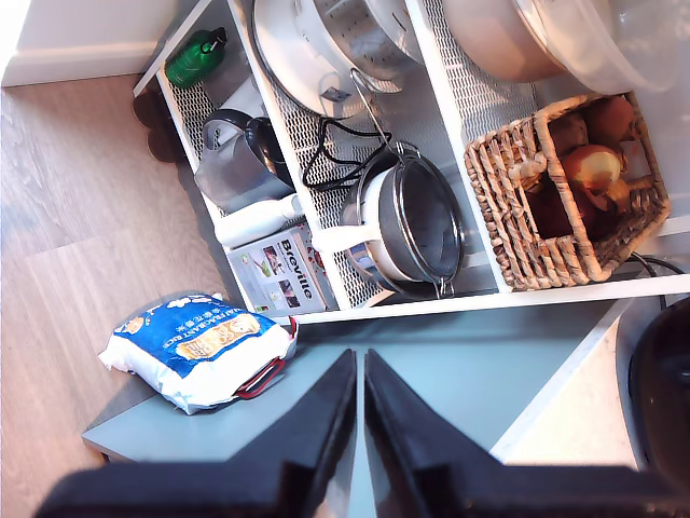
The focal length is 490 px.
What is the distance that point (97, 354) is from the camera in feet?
3.53

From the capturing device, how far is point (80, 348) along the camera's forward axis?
1.06 metres

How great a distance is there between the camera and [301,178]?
85.5 cm

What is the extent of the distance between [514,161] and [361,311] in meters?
0.41

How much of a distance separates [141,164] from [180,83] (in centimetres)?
22.8

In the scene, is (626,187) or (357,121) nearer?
(626,187)

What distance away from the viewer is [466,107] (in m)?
0.61

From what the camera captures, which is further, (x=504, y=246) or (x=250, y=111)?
(x=250, y=111)

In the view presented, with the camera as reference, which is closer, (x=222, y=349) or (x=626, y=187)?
(x=626, y=187)

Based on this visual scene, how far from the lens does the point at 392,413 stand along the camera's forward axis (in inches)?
3.71

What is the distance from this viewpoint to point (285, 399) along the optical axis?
793 mm

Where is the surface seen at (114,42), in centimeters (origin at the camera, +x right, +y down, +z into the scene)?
(-49.5, -45.5, 103.3)

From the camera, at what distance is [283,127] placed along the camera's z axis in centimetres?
84.4

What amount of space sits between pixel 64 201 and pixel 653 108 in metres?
1.13

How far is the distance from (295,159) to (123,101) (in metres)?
0.61

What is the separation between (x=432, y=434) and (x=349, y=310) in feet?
2.65

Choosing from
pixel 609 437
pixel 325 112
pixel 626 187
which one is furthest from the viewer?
pixel 325 112

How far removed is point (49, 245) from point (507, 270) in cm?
95.1

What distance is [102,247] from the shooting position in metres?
1.12

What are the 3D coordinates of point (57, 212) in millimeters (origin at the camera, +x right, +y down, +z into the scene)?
(-638, -103, 1073)

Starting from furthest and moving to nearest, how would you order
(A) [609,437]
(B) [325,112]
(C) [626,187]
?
(B) [325,112], (C) [626,187], (A) [609,437]

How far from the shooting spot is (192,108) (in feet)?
3.79

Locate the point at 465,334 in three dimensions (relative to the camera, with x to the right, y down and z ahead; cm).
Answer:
(17.8, 11.7, 76.4)
